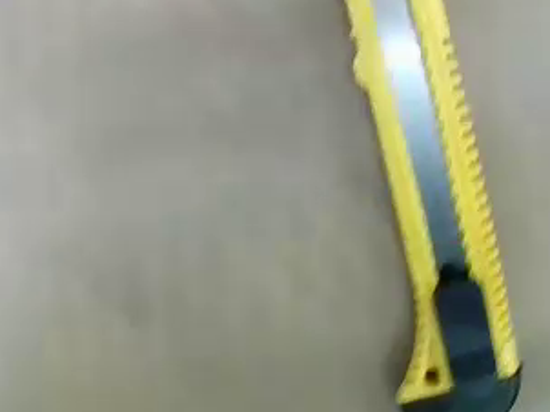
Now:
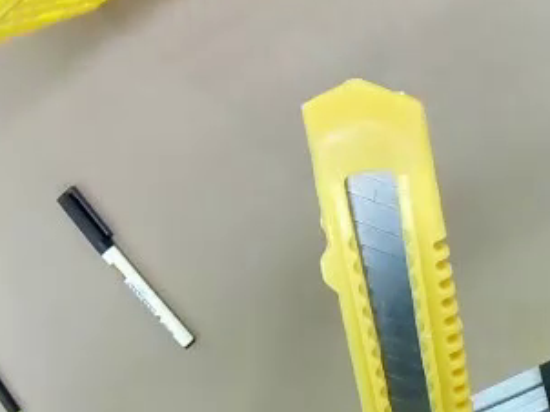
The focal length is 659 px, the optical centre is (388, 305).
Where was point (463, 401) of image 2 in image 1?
moved
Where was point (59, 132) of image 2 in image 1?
out of view
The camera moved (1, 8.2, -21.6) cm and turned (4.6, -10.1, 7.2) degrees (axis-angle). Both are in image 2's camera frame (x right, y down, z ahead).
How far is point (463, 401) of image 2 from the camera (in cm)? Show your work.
In image 1: it moved, so can't triangulate
Depth by eye ≈ 12.6 cm
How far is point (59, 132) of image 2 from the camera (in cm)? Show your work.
In image 1: out of view, so can't triangulate
Depth by eye ≈ 40.4 cm
